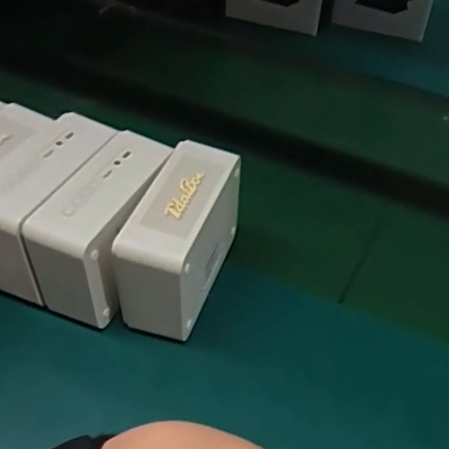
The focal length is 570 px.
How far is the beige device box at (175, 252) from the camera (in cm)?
48.1
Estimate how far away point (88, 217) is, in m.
0.45
